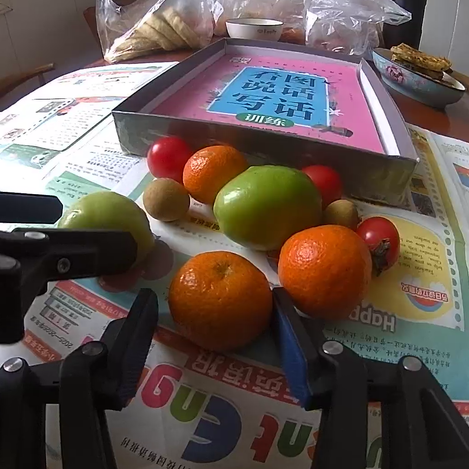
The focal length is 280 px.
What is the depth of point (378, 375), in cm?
6.4
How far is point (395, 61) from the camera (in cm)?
32.2
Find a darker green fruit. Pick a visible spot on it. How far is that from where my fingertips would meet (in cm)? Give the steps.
Where the fingertips would meet: pixel (216, 299), depth ≈ 12.9 cm
Darker green fruit: pixel (267, 207), depth ≈ 12.6 cm
Forward = object depth - fingertip depth = 12.6 - 12.9 = -0.3 cm
Right of the fingertips ≈ 2.3 cm
Down from the fingertips ≈ -4.3 cm
Total distance = √(forward² + right² + down²) = √((-0.3)² + 2.3² + (-4.3)²) = 4.9 cm
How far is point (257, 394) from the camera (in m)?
0.098
